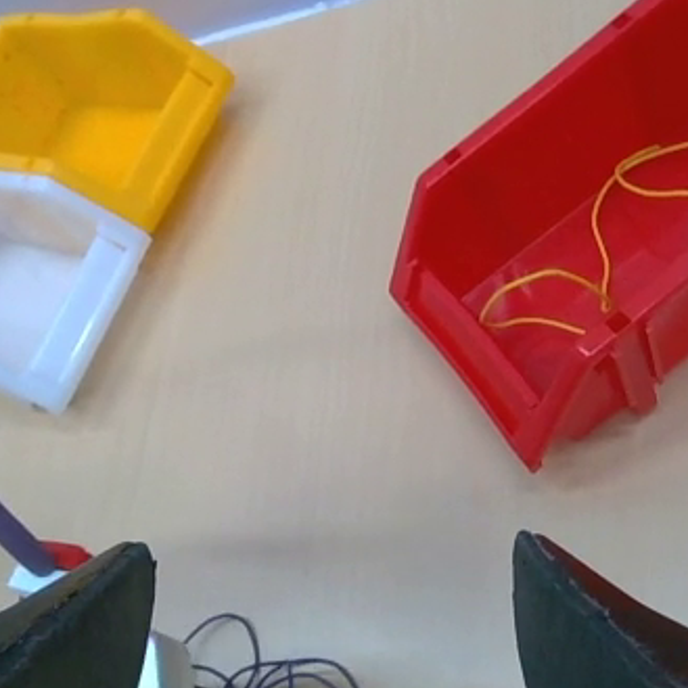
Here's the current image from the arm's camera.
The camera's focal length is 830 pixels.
Is the red bin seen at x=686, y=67 left or right of the gripper, and by how much? Tell me briefly.
Answer: I'd say 14.5 cm right.
How far does the hand need to go straight ahead to be even with the red bin? Tell me briefly.
Answer: Around 26.4 cm forward.
